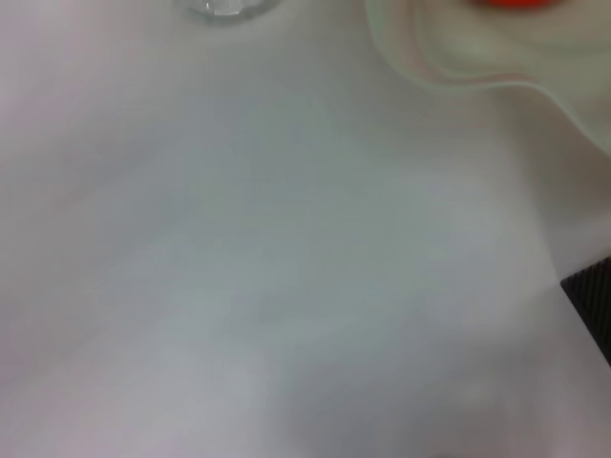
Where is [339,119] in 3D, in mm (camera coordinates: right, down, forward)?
(11, -44, 227)

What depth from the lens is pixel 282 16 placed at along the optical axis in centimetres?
24.0

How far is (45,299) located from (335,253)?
0.107 metres

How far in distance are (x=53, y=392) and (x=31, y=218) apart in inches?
2.56

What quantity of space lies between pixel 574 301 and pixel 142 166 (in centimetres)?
16.6

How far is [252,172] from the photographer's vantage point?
0.222 meters

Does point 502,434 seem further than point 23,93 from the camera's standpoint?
No

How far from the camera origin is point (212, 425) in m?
0.199

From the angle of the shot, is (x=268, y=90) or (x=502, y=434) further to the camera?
(x=268, y=90)

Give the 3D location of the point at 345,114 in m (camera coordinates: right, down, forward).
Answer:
(0.013, -0.046, 0.228)

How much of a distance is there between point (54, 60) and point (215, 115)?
0.071 m

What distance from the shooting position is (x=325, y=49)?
0.772ft

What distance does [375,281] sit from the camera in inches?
8.27

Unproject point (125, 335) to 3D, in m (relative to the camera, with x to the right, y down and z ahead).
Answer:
(-0.066, 0.038, 0.208)

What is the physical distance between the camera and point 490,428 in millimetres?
196

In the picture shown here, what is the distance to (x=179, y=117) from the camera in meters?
0.229

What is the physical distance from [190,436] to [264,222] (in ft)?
0.259

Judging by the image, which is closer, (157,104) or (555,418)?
(555,418)

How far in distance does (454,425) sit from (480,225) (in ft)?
0.234

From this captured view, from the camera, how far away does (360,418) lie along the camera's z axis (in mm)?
198

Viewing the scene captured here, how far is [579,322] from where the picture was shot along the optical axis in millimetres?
205
